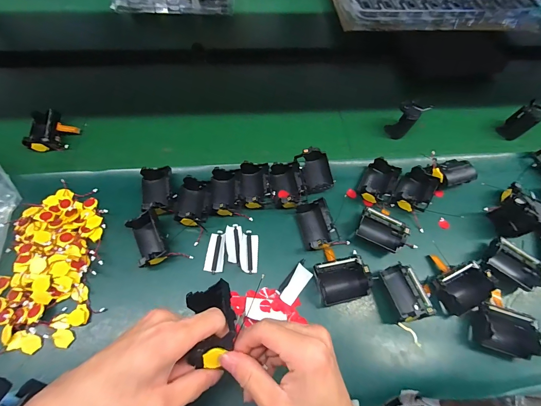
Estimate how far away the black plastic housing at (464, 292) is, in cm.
42.1
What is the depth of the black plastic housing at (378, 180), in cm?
49.8
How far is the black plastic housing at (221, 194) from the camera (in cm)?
47.1
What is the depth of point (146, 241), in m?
0.401
